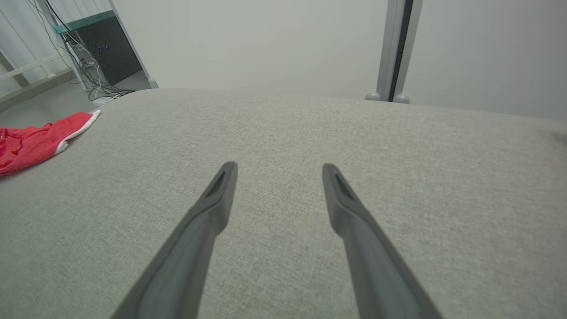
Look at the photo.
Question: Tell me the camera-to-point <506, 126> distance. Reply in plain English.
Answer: Looks like 9.5 in.

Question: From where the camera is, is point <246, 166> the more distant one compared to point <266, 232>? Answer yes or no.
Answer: Yes.

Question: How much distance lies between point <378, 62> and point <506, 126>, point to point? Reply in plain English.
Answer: Best guess: 13.9 in.

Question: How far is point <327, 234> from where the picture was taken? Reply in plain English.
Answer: 6.5 in or so.

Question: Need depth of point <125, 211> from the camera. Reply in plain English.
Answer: I'd say 8.4 in.

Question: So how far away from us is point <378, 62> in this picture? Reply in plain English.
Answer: Around 21.0 in.

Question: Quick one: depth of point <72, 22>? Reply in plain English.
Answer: 58.7 in.

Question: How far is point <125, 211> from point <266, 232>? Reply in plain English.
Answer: The distance is about 5.9 in.

